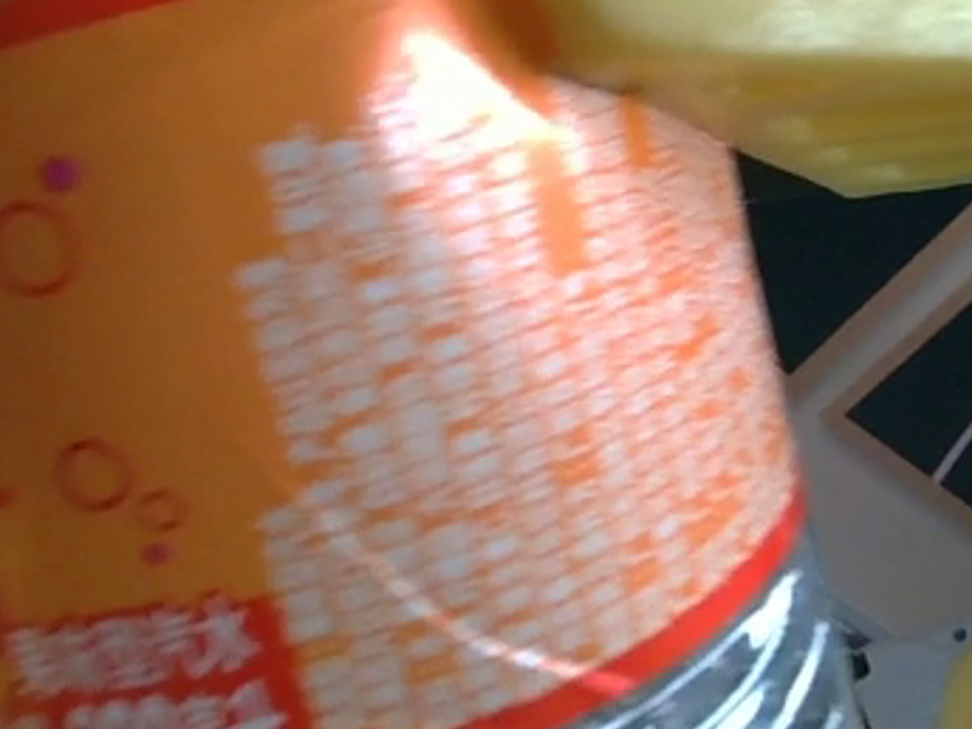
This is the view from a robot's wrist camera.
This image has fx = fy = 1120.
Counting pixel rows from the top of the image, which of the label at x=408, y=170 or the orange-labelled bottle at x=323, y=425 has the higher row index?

the orange-labelled bottle

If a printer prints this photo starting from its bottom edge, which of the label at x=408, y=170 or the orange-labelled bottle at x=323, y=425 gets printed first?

the orange-labelled bottle

